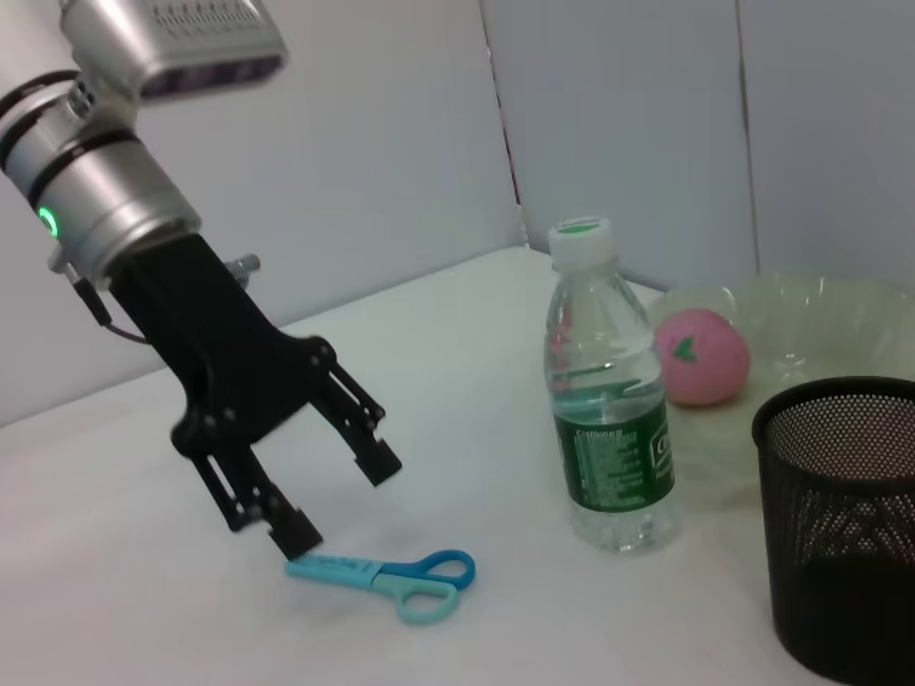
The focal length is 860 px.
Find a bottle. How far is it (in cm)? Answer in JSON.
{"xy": [602, 365], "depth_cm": 42.8}
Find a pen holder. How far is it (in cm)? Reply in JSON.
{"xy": [834, 439], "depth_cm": 39.4}
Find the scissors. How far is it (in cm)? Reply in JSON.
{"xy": [398, 579], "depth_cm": 47.4}
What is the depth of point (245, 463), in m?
0.400
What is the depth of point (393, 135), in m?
0.915
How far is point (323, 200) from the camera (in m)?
0.906
